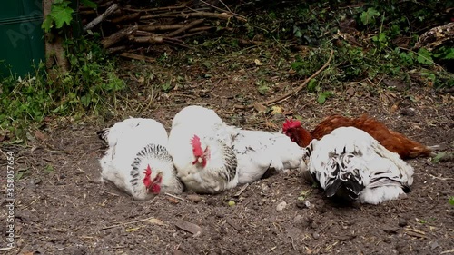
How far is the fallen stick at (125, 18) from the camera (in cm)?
668.8
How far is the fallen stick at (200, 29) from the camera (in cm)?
717.6
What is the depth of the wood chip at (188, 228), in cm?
359.2
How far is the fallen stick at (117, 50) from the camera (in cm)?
652.7
